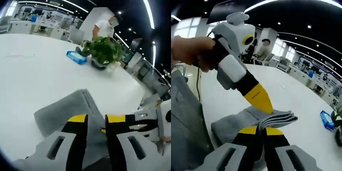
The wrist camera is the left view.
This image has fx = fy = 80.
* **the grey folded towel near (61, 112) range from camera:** 7.4 inches
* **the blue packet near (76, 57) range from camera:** 22.5 inches
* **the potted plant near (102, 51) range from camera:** 22.0 inches
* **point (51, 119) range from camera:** 7.0 inches
